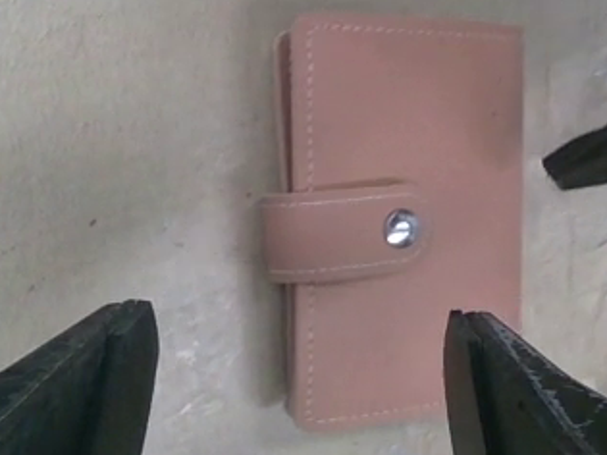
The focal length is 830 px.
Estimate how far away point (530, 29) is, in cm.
26.4
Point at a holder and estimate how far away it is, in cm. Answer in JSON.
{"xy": [293, 338], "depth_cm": 21.0}
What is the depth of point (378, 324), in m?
0.217
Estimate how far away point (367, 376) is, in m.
0.217
